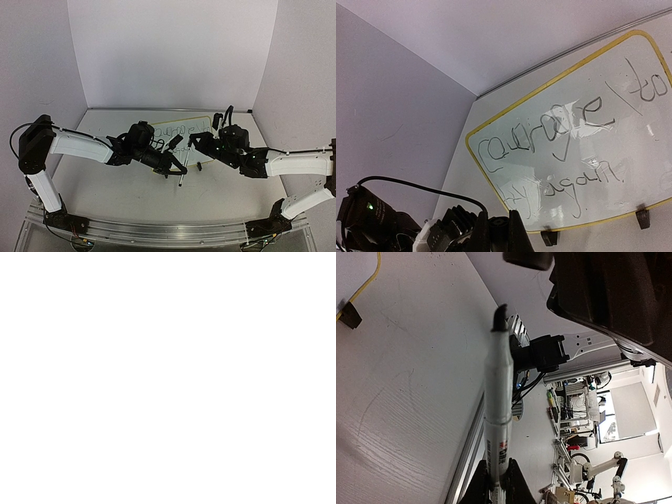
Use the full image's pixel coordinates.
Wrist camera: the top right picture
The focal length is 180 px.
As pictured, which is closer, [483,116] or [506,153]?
[506,153]

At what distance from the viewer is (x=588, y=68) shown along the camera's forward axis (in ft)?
0.560

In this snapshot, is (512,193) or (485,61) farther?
(485,61)

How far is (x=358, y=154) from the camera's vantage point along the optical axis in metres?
0.530

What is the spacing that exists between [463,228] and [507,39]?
60.7cm

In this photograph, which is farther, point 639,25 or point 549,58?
point 549,58

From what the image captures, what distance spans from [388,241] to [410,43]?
2.640 feet

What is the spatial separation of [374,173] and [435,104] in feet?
1.334

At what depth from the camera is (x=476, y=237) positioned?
0.219ft

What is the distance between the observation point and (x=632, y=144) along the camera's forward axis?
0.165 meters

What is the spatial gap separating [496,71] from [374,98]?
53.0cm

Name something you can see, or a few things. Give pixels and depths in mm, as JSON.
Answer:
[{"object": "whiteboard", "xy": [609, 100], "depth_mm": 168}, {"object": "small black cap", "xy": [499, 227], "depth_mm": 78}]

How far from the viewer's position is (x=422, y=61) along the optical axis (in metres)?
0.782

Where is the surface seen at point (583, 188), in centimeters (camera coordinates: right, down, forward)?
(11.0, 8.3, 21.2)

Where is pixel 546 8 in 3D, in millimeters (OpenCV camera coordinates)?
(136, -346, 442)

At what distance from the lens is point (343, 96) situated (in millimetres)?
519

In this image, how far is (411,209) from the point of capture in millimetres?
614

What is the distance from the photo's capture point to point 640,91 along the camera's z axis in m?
0.146
